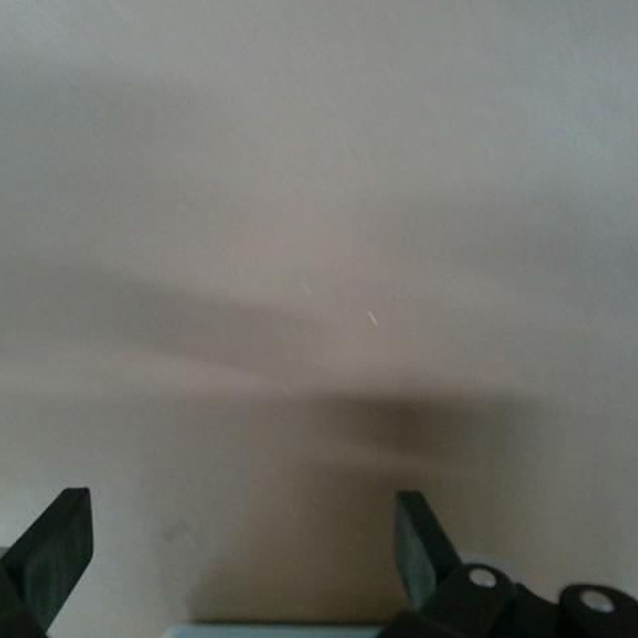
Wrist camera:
tool tip to the metal screw located at (594, 598), distance please
Use meters.
Answer:
0.099
